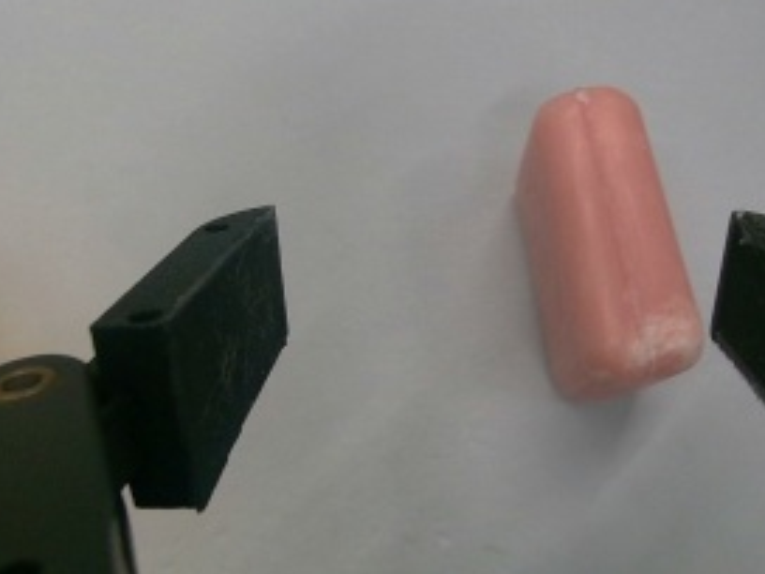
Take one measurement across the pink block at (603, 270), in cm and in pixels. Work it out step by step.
Real size: about 7.7 cm
Edge pixels: (556, 97), (636, 390)
Apparent size = sqrt((636 - 556)^2 + (390 - 97)^2) = 304 px
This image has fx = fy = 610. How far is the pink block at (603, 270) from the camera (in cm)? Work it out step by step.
Depth = focal length * real size / apparent size = 610 * 7.7 / 304 = 15.5 cm
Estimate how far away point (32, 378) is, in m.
0.072
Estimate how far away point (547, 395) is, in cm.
18.7
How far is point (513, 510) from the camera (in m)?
0.176
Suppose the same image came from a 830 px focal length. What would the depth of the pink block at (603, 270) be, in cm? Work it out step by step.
Depth = focal length * real size / apparent size = 830 * 7.7 / 304 = 21.0 cm
